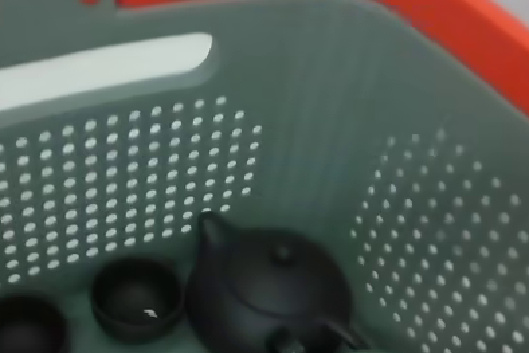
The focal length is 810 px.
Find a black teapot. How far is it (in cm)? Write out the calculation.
Location: (270, 297)
Edge pixels: (188, 282), (348, 320)
Apparent size = √((348 − 188)² + (320 − 282)²) = 164 px
Actual size ≈ 7.6 cm
Depth = focal length × actual size ÷ apparent size = 810 × 7.6 ÷ 164 = 37.5 cm
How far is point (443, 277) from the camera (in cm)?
33.5
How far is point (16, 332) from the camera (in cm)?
38.4
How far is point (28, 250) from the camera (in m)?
0.37
